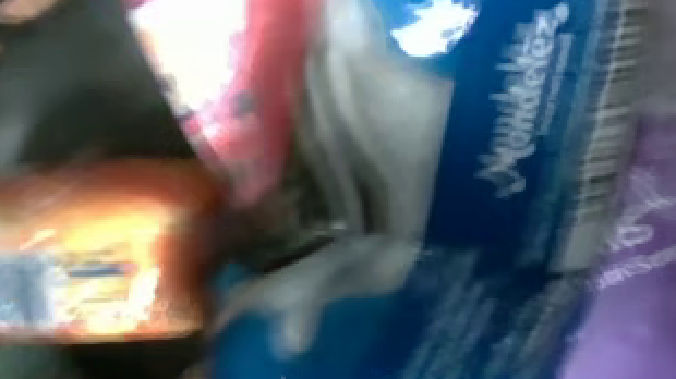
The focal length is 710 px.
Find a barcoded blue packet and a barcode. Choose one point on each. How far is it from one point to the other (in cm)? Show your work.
Barcoded blue packet: at (389, 347), depth ≈ 8.5 cm
Barcode: at (600, 162), depth ≈ 7.9 cm
Gap in the image plane ≈ 3.2 cm
Depth gap = 8.5 - 7.9 = 0.6 cm
Straight-line distance = sqrt(gap in the image plane^2 + depth gap^2) = sqrt(3.2^2 + 0.6^2) = 3.3 cm
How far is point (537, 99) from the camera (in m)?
0.076
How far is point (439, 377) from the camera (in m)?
0.088
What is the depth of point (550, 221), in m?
0.081
